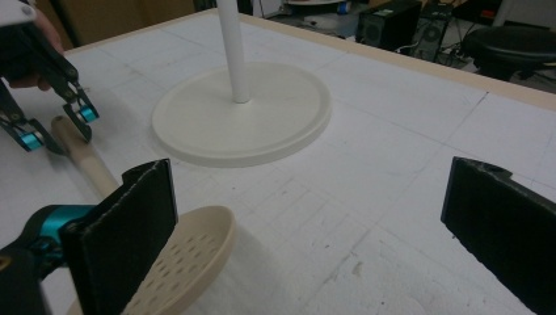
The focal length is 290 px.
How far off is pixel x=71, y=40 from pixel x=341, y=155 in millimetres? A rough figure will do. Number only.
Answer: 1973
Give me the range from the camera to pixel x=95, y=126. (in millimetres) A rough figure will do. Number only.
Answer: 332
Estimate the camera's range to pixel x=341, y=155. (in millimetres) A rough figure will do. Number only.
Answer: 270
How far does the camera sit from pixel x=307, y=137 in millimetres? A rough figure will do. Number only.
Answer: 278
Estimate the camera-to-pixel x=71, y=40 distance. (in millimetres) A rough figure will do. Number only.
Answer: 1635
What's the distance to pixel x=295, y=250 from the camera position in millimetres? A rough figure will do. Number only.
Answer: 199
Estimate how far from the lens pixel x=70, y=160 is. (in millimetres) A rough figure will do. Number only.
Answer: 287
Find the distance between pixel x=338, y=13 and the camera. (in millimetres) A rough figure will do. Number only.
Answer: 2760
